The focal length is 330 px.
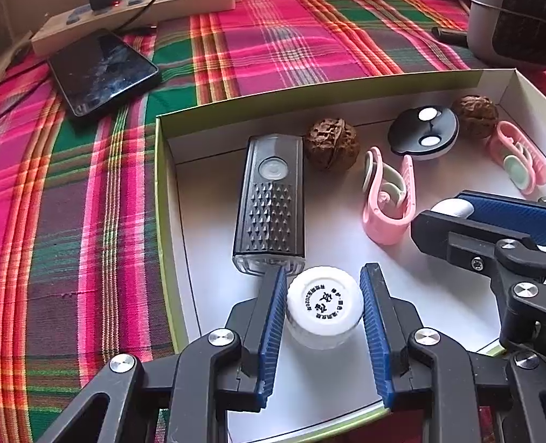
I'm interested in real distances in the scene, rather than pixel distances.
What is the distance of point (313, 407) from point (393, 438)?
0.03 meters

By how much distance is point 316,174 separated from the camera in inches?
6.74

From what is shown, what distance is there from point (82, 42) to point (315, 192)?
0.993 feet

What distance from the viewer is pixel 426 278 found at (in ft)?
0.45

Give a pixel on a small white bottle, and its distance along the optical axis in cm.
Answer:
(323, 300), 11.0 cm

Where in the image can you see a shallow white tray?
(168, 201)

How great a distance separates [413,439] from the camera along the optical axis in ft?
0.33

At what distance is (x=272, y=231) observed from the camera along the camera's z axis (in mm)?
128

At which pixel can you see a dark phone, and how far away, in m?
(102, 71), 0.232 m

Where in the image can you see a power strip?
(133, 5)

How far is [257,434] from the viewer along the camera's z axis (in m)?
0.11

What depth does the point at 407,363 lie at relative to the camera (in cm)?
7.3

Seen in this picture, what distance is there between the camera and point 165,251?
4.54 inches

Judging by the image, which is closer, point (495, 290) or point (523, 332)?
point (523, 332)

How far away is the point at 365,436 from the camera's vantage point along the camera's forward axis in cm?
10.5

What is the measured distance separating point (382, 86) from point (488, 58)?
17.0cm

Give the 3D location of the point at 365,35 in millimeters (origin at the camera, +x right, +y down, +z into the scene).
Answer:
(81, -172, 264)

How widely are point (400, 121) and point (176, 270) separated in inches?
5.69

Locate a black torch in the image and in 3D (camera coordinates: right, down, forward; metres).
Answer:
(272, 201), at (0.000, -0.008, 0.136)

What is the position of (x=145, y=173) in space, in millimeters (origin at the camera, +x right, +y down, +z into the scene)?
(-74, -26, 180)

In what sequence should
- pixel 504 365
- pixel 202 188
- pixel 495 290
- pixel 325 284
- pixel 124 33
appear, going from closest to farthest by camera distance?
pixel 504 365 → pixel 495 290 → pixel 325 284 → pixel 202 188 → pixel 124 33

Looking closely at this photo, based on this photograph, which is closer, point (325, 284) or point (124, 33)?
point (325, 284)
